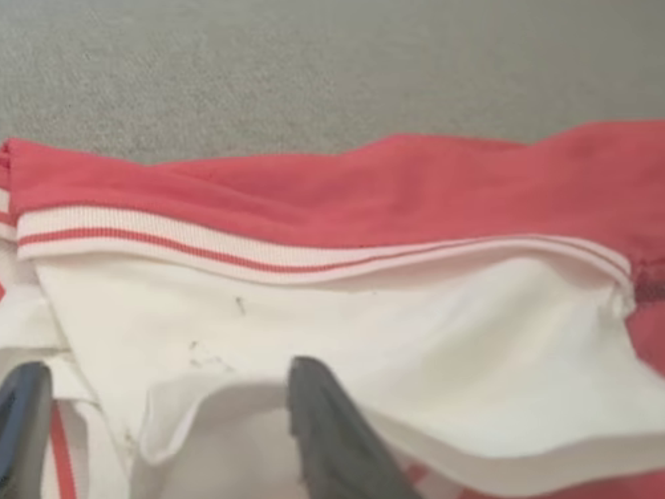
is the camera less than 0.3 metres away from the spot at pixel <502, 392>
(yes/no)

Yes.

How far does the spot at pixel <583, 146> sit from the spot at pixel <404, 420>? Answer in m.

Approx. 0.155 metres.

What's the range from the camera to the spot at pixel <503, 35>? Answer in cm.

Approx. 36.3 centimetres.

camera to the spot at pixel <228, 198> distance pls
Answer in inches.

Approx. 7.3 inches.

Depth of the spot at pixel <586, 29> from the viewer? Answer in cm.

Approx. 39.5 centimetres.

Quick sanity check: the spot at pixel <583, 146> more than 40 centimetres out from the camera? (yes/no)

No.

